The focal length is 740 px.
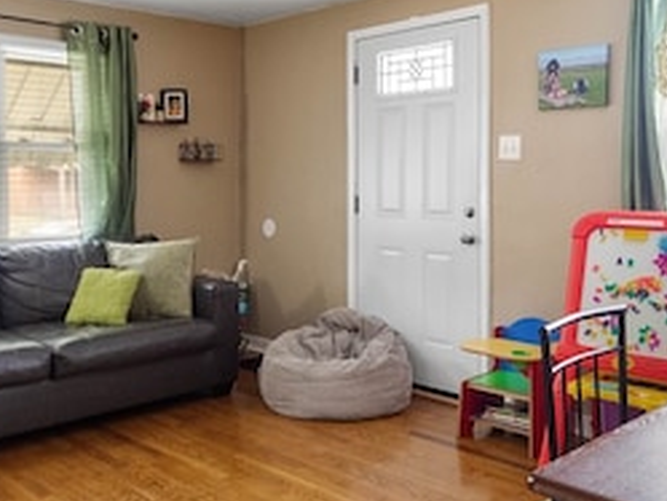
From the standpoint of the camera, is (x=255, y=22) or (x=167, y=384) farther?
(x=255, y=22)

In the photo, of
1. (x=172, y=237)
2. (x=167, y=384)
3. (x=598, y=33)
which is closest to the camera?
(x=598, y=33)

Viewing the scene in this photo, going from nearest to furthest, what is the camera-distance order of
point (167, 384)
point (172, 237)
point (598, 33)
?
point (598, 33)
point (167, 384)
point (172, 237)

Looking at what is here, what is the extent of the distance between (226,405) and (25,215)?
1.64m

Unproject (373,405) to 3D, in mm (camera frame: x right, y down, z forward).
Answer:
(207, 760, 3837)

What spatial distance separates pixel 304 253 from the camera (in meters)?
4.95

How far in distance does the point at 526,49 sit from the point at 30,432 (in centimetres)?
303

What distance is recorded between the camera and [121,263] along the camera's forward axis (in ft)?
13.8

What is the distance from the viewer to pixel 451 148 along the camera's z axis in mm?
4041

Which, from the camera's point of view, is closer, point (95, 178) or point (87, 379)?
point (87, 379)

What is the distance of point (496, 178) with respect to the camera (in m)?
3.84

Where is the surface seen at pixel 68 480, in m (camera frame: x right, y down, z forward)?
(-1.07, 0.91, 3.15)

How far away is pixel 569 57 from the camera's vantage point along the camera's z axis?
11.3ft

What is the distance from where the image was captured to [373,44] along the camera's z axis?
4.37 m

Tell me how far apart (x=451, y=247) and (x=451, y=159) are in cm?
49

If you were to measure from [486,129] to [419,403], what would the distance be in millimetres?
1517

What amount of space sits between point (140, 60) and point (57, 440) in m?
2.37

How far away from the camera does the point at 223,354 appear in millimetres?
4182

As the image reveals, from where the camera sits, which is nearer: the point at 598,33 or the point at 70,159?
the point at 598,33

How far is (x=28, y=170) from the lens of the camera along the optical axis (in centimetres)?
438

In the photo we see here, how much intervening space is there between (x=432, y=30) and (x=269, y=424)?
2.28 metres

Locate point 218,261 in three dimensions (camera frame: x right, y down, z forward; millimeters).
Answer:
(-804, 50, 5278)

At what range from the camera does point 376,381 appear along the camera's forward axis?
3.84 m
